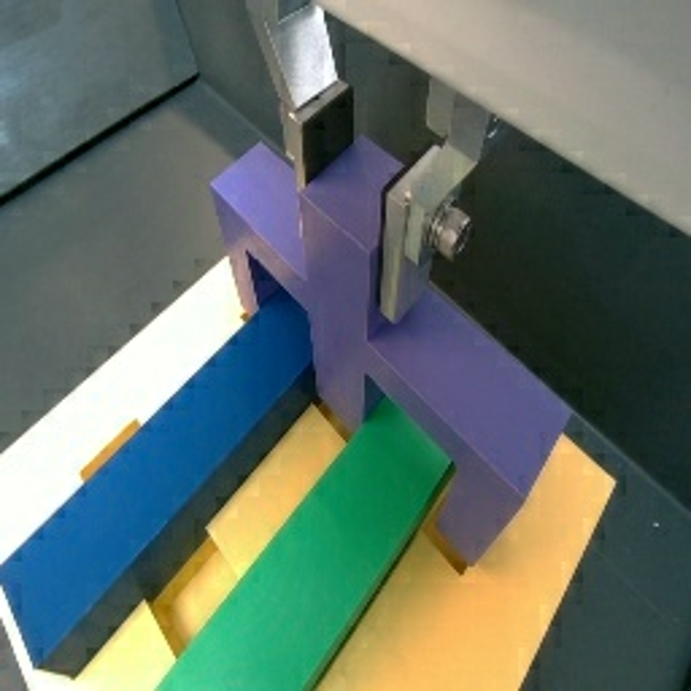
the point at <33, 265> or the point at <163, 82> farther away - the point at <163, 82>
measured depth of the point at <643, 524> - 9.8 inches
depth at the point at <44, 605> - 6.2 inches
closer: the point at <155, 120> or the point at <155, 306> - the point at <155, 306>
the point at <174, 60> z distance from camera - 17.2 inches
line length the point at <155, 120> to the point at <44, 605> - 14.6 inches
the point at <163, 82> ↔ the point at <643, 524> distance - 19.6 inches
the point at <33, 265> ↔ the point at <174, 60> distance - 8.4 inches
